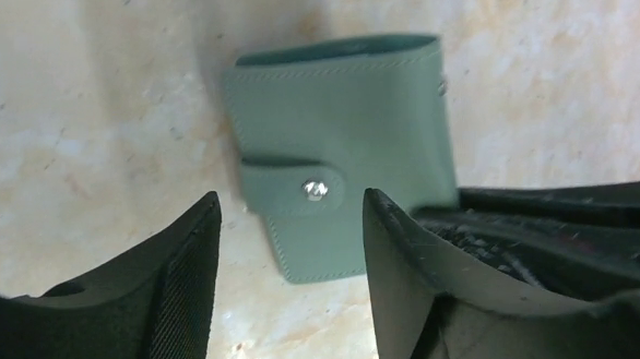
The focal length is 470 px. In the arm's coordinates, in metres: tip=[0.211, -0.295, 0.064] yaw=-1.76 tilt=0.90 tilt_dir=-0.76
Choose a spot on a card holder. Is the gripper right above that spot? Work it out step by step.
Card holder: pixel (333, 102)
Spot straight below the gripper: (224, 172)
Offset right in the picture ~ 0.020 m
Offset up in the picture ~ 0.030 m
Picture right, in the arm's axes = (cos(yaw), sin(yaw)) = (cos(-1.76), sin(-1.76)) = (-0.188, -0.982)
Picture up, in the arm's axes = (-sin(yaw), cos(yaw)) = (0.982, -0.188)
Move = offset right * picture right + offset up * picture up = 0.020 * (-0.188, -0.982) + 0.030 * (0.982, -0.188) = (0.026, -0.025) m
Target = tip + move = (0.211, -0.295) + (0.026, -0.025) = (0.237, -0.320) m
Length of the move = sqrt(0.026**2 + (-0.025)**2) = 0.036 m
Lined up (within 0.02 m)? 0.036 >= 0.02, so no
